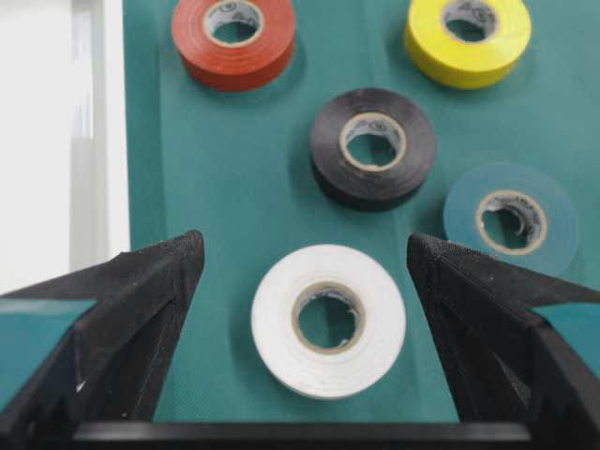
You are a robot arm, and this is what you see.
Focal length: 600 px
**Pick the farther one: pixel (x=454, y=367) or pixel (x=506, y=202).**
pixel (x=506, y=202)

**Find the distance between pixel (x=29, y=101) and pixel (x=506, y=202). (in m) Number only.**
0.285

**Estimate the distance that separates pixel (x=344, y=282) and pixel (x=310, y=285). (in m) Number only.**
0.017

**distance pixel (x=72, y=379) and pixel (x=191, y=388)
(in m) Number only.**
0.217

